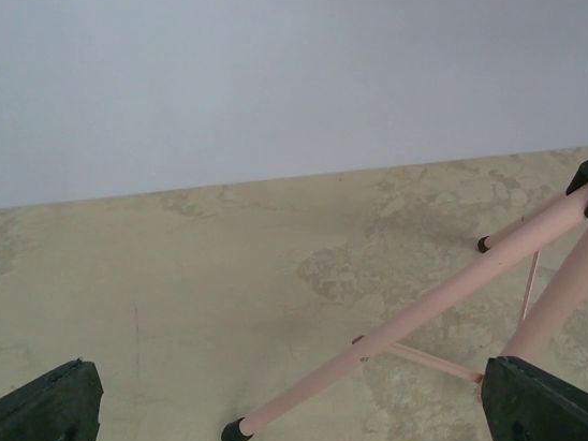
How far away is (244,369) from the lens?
38.7 centimetres

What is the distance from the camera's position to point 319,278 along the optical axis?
470 millimetres

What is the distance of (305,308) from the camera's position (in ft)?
1.44

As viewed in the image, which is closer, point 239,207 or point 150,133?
point 150,133

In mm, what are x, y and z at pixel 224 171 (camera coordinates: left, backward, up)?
(95, -578, 68)

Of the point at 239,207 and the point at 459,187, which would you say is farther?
the point at 459,187

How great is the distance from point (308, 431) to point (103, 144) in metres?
0.41

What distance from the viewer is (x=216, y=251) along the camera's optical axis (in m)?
0.50

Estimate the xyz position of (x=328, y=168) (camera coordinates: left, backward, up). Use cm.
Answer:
(-5.0, -61.0, 7.4)

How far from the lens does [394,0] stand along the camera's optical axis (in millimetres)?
469

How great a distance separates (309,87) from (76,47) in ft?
0.85

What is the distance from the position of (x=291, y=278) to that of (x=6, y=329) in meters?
0.30

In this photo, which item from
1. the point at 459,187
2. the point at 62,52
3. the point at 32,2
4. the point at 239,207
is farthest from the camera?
the point at 459,187

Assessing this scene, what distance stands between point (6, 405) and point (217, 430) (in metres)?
0.31

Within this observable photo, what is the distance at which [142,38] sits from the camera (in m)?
0.44

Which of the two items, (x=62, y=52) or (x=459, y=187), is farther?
(x=459, y=187)

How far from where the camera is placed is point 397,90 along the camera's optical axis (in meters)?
0.55

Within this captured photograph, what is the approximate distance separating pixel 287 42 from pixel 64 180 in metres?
0.33

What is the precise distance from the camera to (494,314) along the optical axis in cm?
43.7

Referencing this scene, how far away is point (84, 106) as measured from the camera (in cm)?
47.9

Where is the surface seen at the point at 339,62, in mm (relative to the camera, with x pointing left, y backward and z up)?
(-54, -505, 188)

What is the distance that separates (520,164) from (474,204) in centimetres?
13.7

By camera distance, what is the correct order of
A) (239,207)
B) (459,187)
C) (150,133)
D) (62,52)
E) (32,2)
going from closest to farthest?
(32,2)
(62,52)
(150,133)
(239,207)
(459,187)
